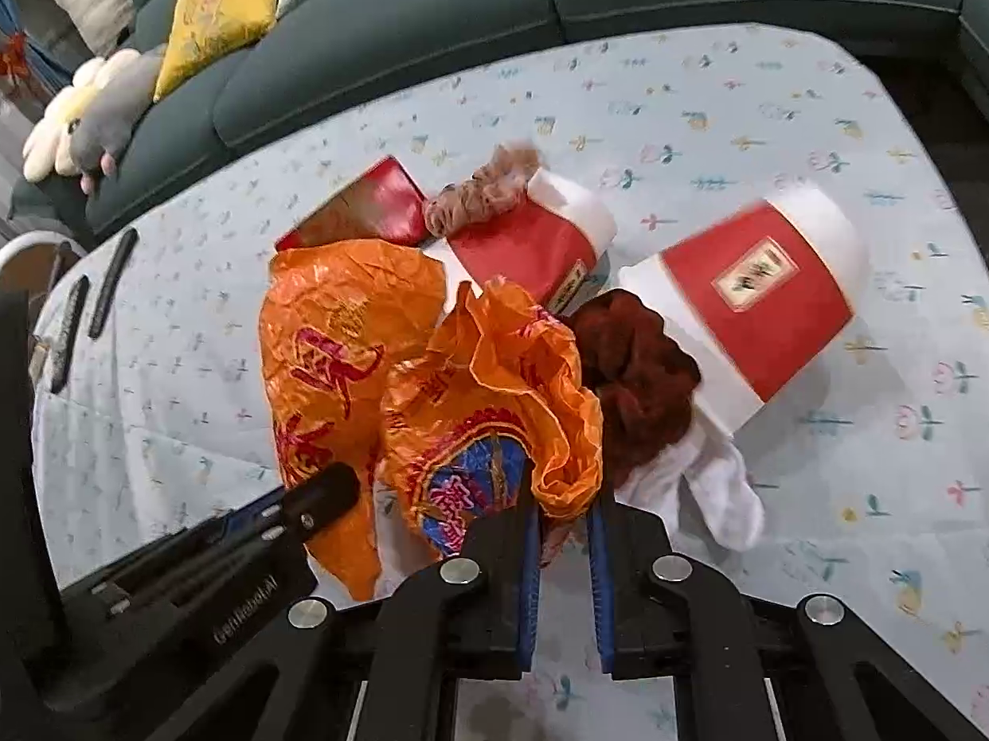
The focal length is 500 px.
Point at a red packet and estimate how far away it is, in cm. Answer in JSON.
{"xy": [379, 204], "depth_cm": 25.8}
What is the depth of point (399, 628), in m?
0.061
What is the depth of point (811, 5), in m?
0.536
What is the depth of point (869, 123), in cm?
24.2
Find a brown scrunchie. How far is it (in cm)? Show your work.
Position in the image: (640, 373)
Edges: (618, 289), (659, 452)
Apparent size = sqrt((659 - 618)^2 + (452 - 289)^2) = 168 px
True size ≈ 5.2 cm
Distance from the camera = focal length * true size / apparent size = 500 * 5.2 / 168 = 15.5 cm
